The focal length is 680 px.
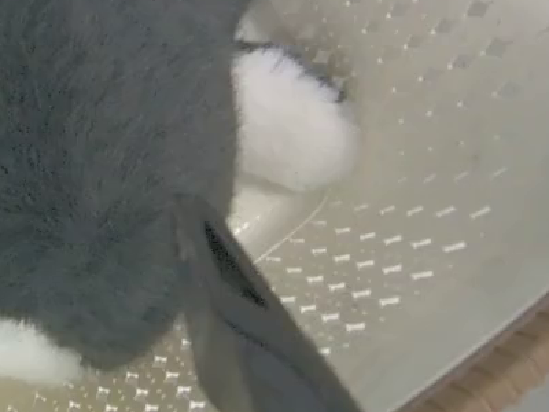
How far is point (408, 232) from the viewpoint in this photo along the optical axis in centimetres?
26.0

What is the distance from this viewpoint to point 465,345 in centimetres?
18.9

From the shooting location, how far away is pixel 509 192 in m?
0.234

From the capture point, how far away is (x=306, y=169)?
0.986 ft

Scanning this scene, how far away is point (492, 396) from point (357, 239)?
0.109 meters

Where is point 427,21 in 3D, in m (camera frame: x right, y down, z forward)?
(0.051, -0.065, 0.262)

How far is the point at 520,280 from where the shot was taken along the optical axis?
0.201 meters

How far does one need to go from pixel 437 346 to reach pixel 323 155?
120 millimetres

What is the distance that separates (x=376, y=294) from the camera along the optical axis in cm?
23.9

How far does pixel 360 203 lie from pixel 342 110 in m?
0.042

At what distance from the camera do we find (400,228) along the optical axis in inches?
10.39

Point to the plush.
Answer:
(54,65)

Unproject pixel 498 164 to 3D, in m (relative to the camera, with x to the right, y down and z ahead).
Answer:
(0.066, -0.014, 0.242)

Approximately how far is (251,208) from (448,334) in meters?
0.126

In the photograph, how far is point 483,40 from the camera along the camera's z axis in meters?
0.246
